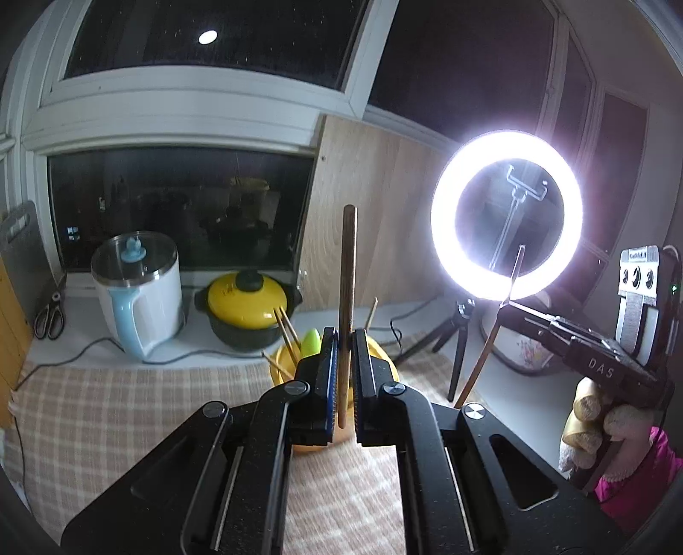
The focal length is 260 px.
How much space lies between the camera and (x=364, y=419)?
0.069 metres

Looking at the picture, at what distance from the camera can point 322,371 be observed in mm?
89

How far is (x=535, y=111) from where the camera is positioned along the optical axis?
2.371 feet

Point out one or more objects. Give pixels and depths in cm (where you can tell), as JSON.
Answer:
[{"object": "yellow-lidded pot", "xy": [248, 308], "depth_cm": 40.9}, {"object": "green utensil", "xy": [310, 342], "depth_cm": 30.4}, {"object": "checked tablecloth", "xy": [128, 406]}, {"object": "tripod", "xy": [461, 330], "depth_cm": 42.4}, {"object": "wooden chopstick", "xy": [347, 273], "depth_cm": 11.8}, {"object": "yellow utensil holder", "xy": [384, 359]}]

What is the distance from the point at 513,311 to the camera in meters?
0.168

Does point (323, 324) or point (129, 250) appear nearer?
point (129, 250)

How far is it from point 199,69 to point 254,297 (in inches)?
16.26

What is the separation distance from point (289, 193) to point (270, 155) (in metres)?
0.100

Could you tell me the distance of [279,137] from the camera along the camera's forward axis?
0.424 metres

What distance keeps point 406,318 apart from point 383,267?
152 mm

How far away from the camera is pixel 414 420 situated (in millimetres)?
64

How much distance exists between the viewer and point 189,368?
1.200ft

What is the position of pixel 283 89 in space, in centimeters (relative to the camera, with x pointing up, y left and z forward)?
(31.9, 10.4, 37.7)

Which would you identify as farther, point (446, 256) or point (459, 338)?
point (459, 338)

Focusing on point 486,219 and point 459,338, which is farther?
point 459,338

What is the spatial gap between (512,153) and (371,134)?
283 mm

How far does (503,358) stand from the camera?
571 mm

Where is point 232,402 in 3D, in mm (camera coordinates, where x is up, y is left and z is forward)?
(-202, 168, 344)
